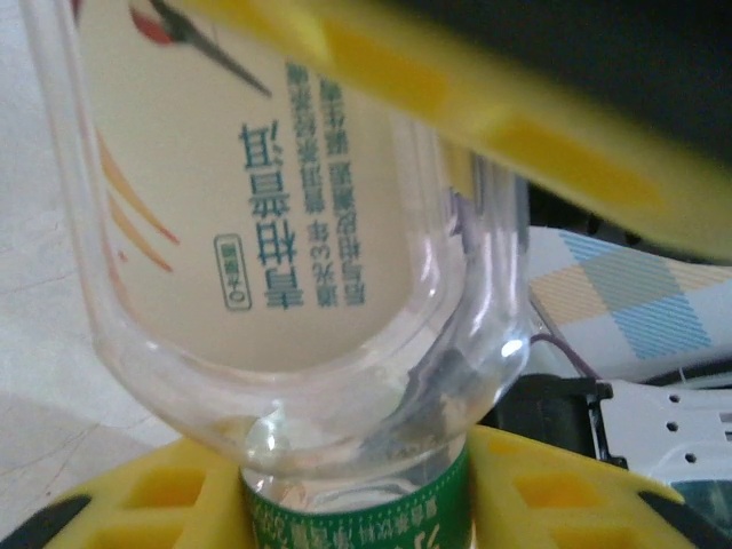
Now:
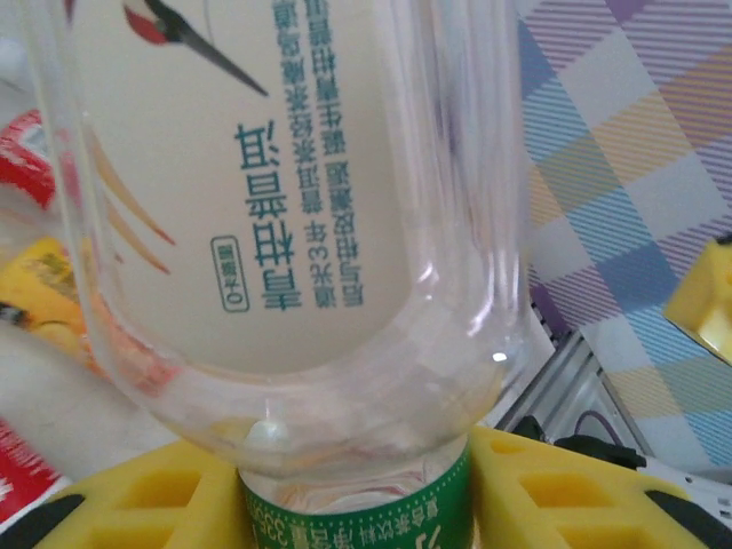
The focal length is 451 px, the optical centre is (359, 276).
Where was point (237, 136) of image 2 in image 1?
moved
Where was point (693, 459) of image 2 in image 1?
[619, 357]
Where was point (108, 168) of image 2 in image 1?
moved
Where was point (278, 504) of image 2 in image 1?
moved
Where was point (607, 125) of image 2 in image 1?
out of view
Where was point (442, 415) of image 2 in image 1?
moved
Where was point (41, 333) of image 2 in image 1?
out of view
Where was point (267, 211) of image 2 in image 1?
moved
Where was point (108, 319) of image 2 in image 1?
moved
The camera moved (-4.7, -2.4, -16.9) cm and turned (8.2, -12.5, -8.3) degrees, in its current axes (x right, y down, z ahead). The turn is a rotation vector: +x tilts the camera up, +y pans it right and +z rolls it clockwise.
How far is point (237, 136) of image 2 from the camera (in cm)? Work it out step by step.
Same point in image 1: it moved, so can't triangulate
Depth ~ 5.6 cm
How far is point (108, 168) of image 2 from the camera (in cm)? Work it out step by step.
Same point in image 1: it moved, so can't triangulate
Depth ~ 6.1 cm
